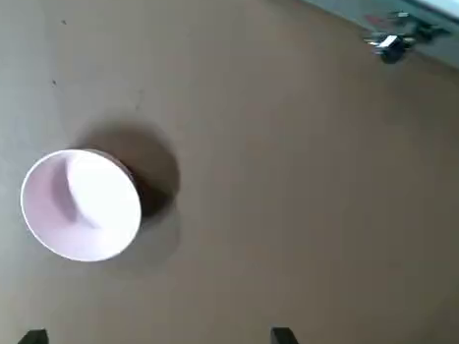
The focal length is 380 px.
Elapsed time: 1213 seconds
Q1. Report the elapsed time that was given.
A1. The elapsed time is 1213 seconds.

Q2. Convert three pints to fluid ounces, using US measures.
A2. Three US pints are 48 US fluid ounces.

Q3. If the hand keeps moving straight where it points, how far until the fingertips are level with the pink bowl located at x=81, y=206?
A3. ~27.0 centimeters

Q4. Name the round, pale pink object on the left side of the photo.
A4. It looks like a bowl or cup.

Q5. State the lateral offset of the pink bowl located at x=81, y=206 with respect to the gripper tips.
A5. 10.7 centimeters to the left

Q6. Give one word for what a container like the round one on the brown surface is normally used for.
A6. Holding

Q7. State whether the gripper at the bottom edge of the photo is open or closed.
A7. It is open.

